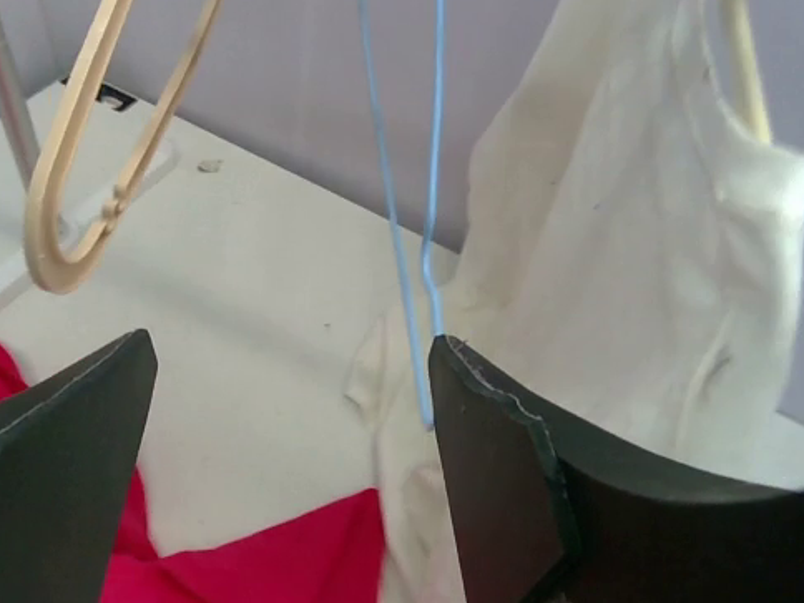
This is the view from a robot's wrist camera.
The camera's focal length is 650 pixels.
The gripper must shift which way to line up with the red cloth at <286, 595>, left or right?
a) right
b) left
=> b
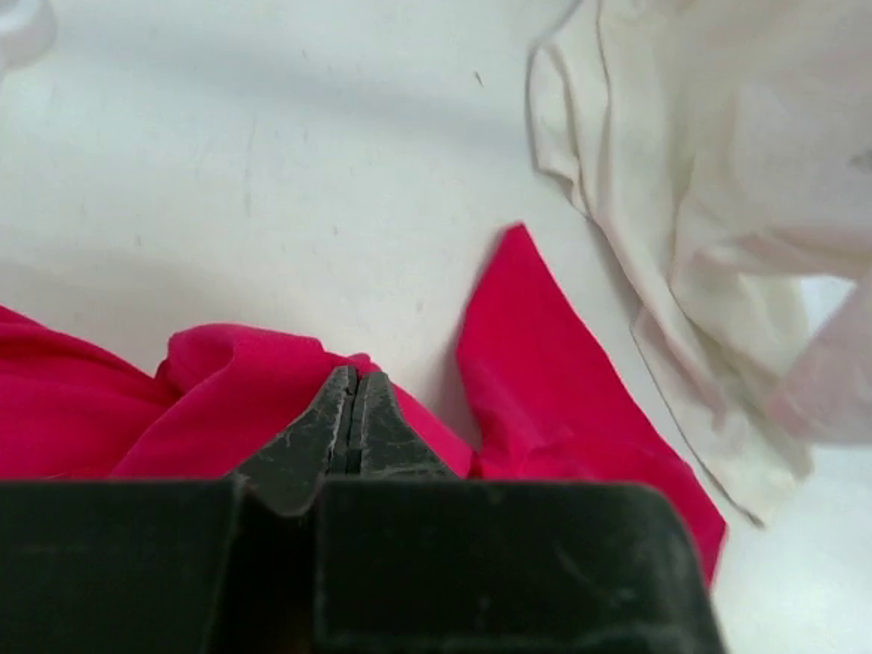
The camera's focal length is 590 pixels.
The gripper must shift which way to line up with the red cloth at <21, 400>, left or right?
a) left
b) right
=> a
